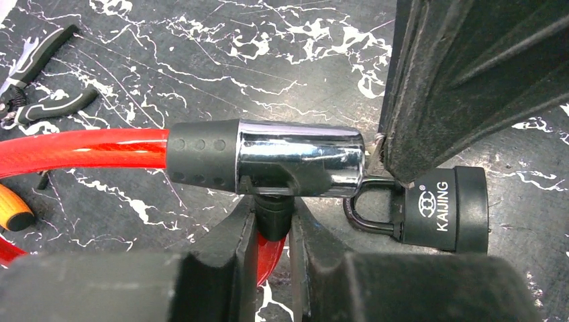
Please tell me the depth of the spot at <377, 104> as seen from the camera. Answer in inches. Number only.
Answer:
9.3
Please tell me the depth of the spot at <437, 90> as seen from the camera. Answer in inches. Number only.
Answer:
3.3
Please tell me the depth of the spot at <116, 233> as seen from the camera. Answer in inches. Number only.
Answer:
10.5
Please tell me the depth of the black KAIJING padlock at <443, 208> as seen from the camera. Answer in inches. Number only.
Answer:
7.2
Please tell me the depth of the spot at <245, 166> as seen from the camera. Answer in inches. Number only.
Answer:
3.4
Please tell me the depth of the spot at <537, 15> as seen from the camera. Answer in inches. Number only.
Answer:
2.8
